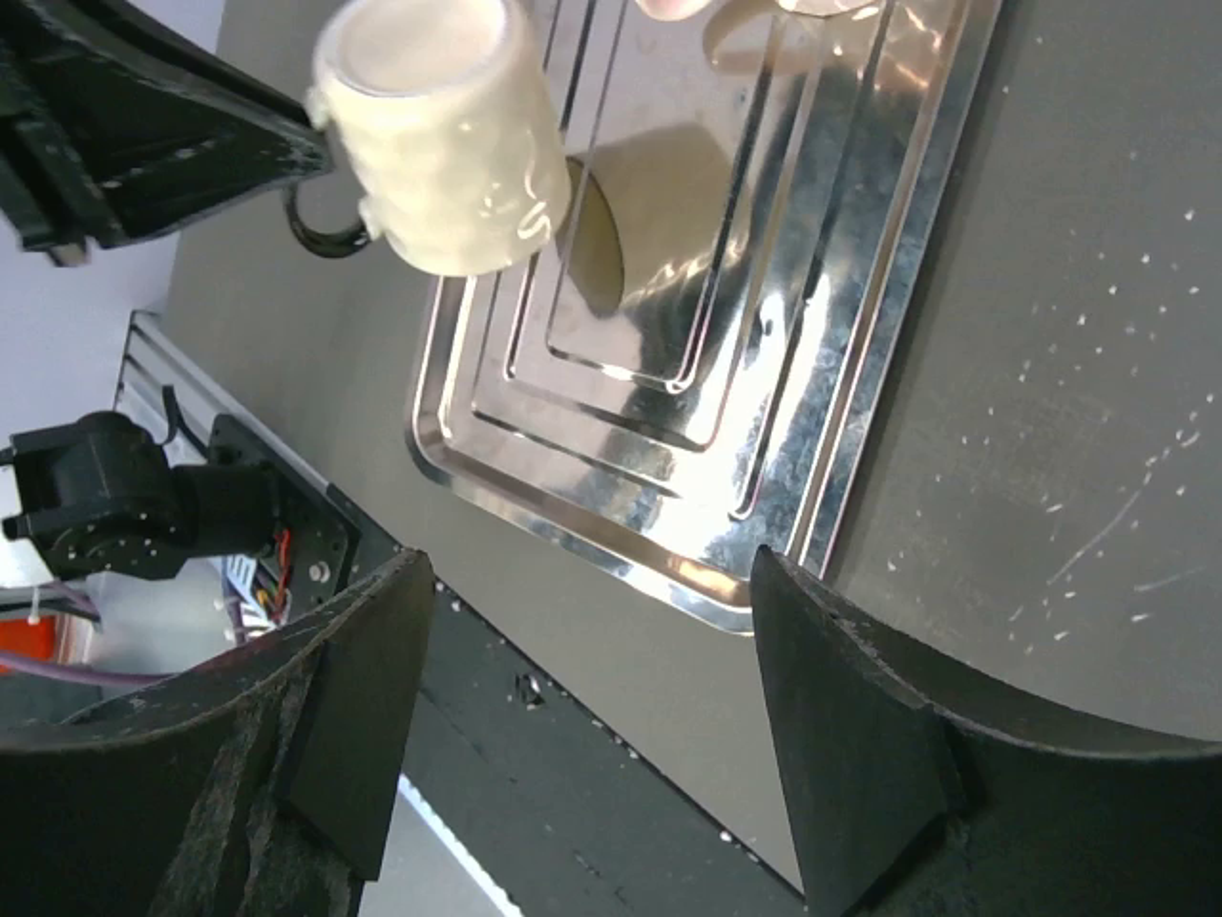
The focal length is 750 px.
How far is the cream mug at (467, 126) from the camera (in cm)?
27.9
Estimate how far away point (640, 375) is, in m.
0.342
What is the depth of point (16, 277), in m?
0.618
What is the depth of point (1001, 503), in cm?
25.1
